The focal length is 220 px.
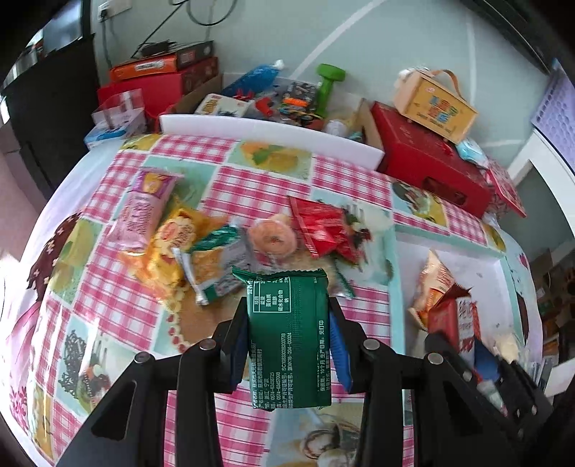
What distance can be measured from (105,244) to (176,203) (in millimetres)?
119

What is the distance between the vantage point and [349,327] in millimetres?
91

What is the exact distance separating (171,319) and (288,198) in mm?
168

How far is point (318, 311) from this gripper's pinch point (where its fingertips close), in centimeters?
3.1

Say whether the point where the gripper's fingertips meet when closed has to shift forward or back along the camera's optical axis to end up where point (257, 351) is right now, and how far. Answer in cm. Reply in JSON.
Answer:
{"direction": "back", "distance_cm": 3.4}

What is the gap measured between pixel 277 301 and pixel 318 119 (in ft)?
1.56

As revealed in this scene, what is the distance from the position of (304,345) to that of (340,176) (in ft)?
0.87

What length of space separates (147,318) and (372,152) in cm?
39.0

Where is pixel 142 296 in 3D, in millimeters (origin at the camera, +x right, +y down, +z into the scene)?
(-148, 51, 187)

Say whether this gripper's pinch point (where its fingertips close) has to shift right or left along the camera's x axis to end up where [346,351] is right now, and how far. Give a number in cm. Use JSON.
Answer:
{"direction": "right", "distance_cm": 2.3}

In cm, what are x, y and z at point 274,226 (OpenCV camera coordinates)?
(-1.2, -2.0, 20.9)

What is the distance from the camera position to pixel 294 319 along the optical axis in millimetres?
102

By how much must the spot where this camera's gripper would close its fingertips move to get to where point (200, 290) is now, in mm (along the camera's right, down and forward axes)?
(-72, 1, 42)

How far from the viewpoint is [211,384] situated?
0.06m

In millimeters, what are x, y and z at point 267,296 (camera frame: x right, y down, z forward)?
(-9, 24, 105)

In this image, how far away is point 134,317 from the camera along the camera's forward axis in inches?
6.90

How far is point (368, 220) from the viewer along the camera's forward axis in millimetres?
280

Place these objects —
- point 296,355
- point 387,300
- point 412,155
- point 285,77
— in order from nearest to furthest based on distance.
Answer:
1. point 296,355
2. point 387,300
3. point 412,155
4. point 285,77

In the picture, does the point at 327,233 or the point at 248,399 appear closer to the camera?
the point at 248,399

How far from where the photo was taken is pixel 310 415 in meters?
0.16

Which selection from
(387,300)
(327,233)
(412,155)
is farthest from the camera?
(412,155)

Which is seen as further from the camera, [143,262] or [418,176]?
[418,176]

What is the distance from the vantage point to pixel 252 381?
92 millimetres

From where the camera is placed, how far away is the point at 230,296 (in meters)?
0.21

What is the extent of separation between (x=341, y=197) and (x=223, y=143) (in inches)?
7.49

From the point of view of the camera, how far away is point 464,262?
0.27 metres
